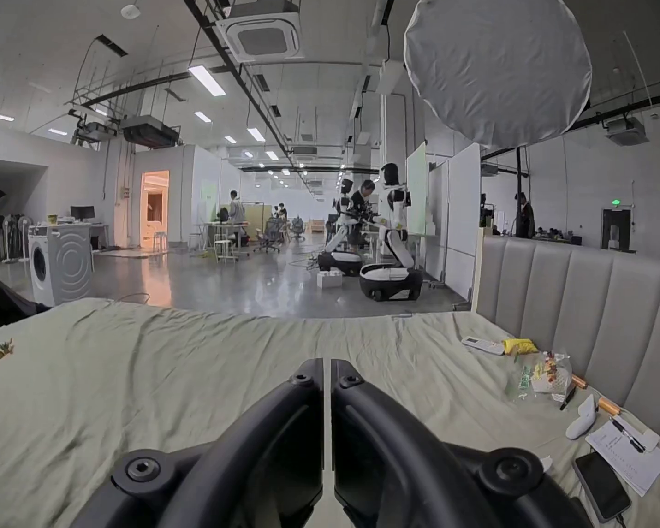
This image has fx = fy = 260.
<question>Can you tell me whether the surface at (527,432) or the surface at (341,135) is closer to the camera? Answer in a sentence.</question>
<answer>The closer one is the surface at (527,432).</answer>
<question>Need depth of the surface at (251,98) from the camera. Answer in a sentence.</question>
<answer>The depth is 4.9 meters.</answer>
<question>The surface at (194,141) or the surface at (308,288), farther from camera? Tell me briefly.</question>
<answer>The surface at (194,141), by depth.</answer>
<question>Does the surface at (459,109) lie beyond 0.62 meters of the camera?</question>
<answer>yes</answer>
